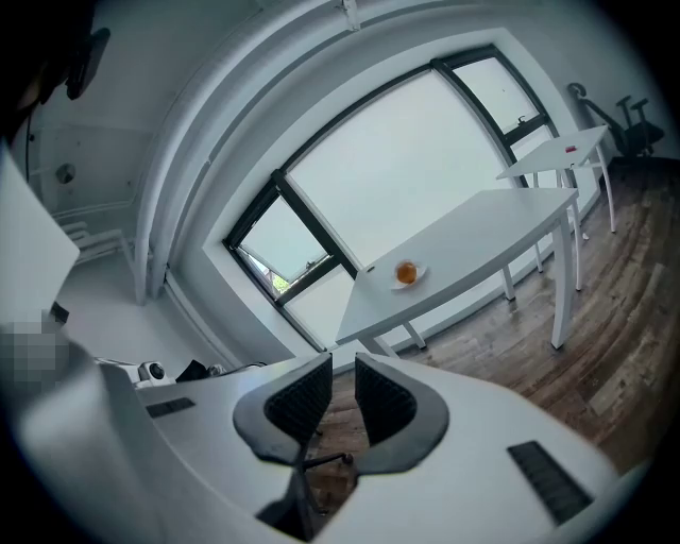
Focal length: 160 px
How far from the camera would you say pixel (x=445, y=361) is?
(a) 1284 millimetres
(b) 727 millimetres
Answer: (b) 727 millimetres
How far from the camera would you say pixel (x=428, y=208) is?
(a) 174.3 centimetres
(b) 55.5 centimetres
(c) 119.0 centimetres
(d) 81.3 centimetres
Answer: (d) 81.3 centimetres
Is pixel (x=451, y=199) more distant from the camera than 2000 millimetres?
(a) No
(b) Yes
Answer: (a) No
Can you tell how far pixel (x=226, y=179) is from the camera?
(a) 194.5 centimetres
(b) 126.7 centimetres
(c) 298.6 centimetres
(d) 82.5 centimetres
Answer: (d) 82.5 centimetres
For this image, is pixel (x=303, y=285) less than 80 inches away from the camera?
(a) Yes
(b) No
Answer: (a) Yes
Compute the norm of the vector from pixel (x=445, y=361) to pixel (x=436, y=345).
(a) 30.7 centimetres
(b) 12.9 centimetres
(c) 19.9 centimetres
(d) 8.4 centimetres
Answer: (b) 12.9 centimetres
